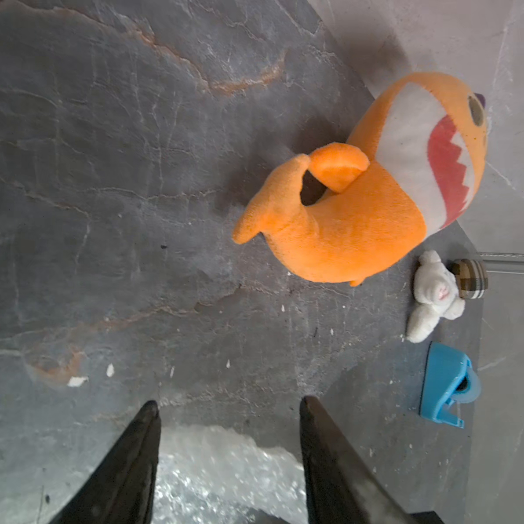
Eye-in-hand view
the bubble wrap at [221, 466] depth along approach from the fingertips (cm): 4.4
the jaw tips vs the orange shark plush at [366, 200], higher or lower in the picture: lower
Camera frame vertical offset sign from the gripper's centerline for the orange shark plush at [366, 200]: up
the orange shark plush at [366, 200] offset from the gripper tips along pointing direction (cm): 11.9
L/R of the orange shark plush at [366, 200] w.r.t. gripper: right
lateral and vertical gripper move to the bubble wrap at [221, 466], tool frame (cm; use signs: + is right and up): [-0.5, -10.0]
